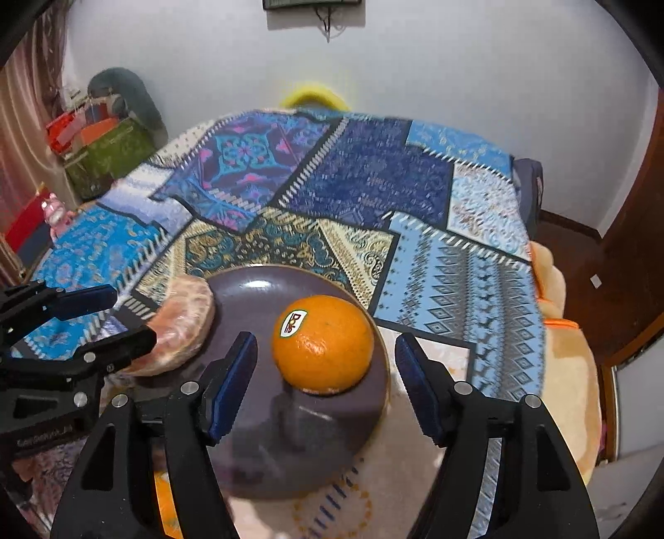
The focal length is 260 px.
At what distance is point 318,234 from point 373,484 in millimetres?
241

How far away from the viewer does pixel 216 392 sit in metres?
0.071

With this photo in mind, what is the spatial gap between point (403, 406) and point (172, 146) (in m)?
0.513

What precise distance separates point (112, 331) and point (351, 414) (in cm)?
24.2

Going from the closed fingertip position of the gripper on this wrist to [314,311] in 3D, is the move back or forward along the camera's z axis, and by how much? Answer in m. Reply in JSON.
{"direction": "forward", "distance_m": 0.027}

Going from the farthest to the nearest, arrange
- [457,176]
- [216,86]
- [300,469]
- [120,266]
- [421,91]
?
[216,86], [421,91], [457,176], [120,266], [300,469]

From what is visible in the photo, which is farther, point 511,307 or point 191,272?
point 191,272

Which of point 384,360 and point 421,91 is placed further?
point 421,91

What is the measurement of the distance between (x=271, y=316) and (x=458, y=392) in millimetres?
166

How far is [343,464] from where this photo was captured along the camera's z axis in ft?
0.414

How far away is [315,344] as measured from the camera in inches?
5.70

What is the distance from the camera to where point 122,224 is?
26.7cm

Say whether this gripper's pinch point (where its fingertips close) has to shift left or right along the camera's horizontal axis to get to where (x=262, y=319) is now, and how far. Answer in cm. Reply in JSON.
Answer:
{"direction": "left", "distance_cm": 5.2}

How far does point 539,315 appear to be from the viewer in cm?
19.3

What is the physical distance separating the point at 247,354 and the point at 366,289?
153 millimetres

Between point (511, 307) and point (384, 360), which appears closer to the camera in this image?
point (384, 360)

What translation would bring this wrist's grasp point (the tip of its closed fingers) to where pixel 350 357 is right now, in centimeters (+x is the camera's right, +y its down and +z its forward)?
(1.4, 1.2, 1.7)

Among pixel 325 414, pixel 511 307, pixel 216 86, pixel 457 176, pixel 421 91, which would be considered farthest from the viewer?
pixel 216 86

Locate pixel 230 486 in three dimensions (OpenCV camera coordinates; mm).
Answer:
(-59, 134, 113)

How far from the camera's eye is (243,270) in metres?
0.231

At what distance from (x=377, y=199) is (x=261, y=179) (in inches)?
6.43

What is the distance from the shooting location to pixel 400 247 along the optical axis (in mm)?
260

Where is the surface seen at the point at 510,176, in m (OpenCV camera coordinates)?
(0.301, -0.160, 0.311)

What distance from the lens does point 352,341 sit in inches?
5.84

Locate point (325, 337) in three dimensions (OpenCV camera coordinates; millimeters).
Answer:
(1, 36, 146)

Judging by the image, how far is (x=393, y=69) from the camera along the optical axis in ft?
2.608

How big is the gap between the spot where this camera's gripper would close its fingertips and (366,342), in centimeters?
3.6
